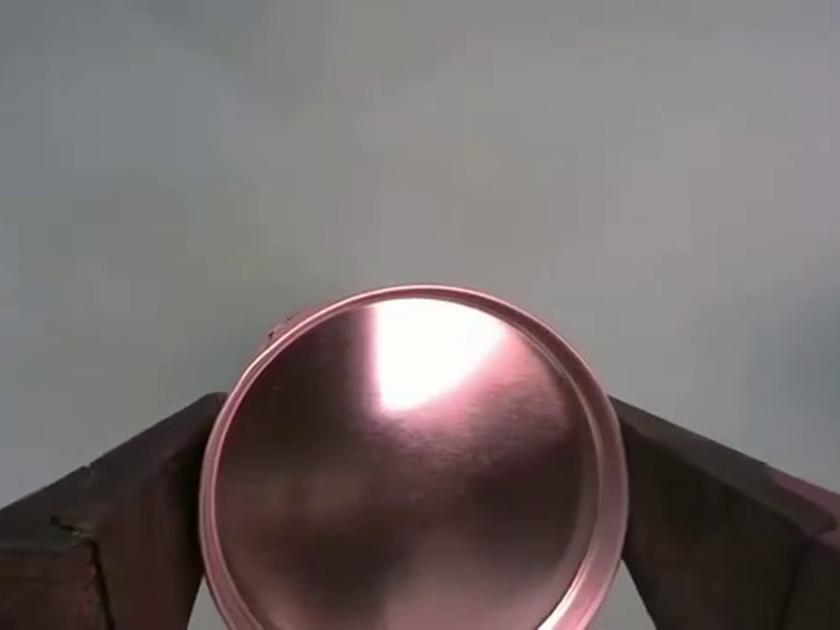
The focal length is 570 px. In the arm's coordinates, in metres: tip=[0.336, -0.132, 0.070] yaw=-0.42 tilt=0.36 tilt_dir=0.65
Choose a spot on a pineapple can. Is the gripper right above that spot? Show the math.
Pineapple can: at (410, 464)
Where the gripper would land: (410, 418)
Error right in the image ~ -0.006 m
Error up in the image ~ -0.001 m
Image right, in the arm's axes = (cos(yaw), sin(yaw)) = (cos(-0.42), sin(-0.42)) = (0.913, -0.408)
Image up, in the arm's axes = (-sin(yaw), cos(yaw)) = (0.408, 0.913)
Move = error right * image right + error up * image up = -0.006 * (0.913, -0.408) + (-0.001) * (0.408, 0.913) = (-0.006, 0.002) m
Goal = tip + move = (0.336, -0.132) + (-0.006, 0.002) = (0.330, -0.130) m
Distance to move = sqrt((-0.006)**2 + 0.002**2) = 0.006 m
Lined up (within 0.02 m)? 0.006 < 0.02, so yes
